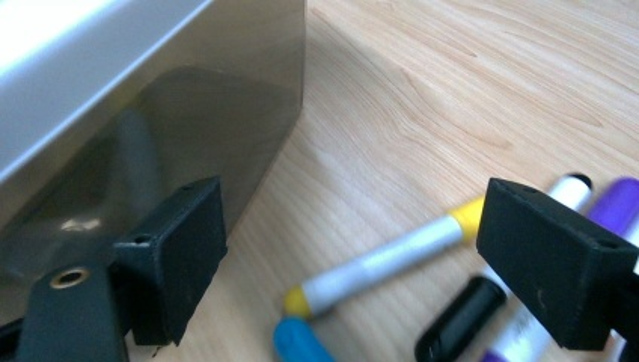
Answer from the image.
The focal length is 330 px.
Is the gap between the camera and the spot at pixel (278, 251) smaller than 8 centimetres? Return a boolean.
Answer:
false
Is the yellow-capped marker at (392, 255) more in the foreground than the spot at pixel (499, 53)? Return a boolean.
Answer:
true
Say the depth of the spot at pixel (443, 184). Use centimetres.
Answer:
19.0 centimetres
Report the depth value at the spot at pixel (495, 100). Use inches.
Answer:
9.0 inches
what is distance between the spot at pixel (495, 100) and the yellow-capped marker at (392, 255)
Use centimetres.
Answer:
14.9 centimetres
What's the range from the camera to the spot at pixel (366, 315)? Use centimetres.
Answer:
15.0 centimetres
